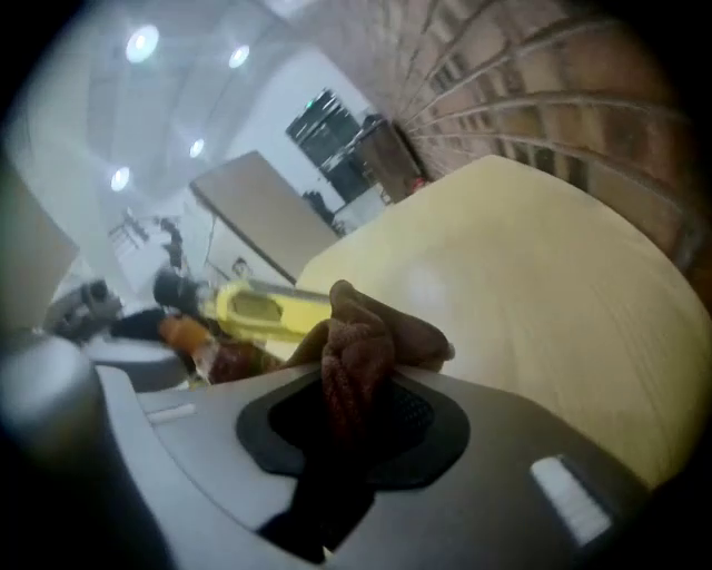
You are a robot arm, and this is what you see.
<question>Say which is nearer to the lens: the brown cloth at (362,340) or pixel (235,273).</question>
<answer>brown cloth at (362,340)</answer>
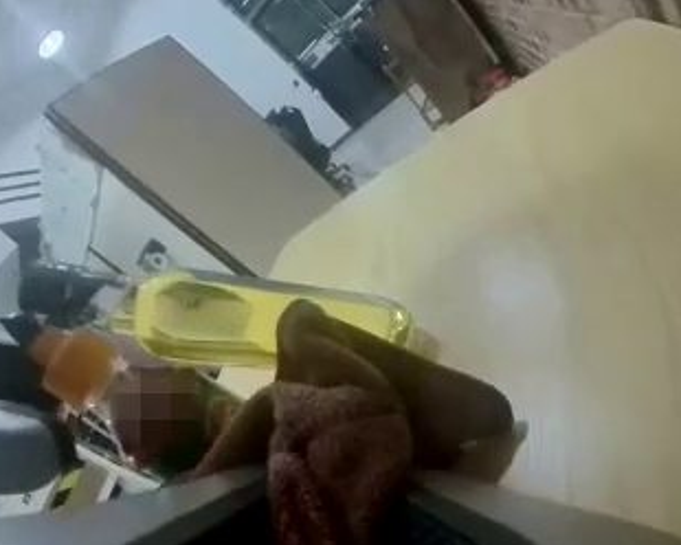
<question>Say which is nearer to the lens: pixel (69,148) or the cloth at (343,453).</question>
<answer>cloth at (343,453)</answer>
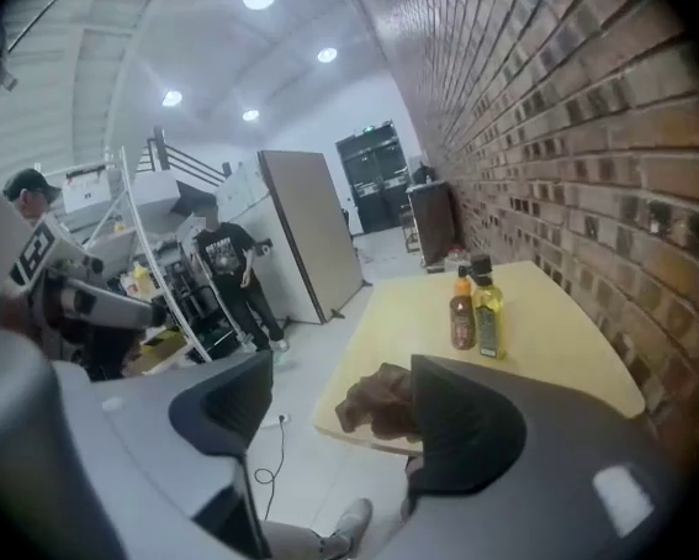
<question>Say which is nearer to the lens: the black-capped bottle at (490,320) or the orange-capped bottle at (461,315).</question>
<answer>black-capped bottle</answer>
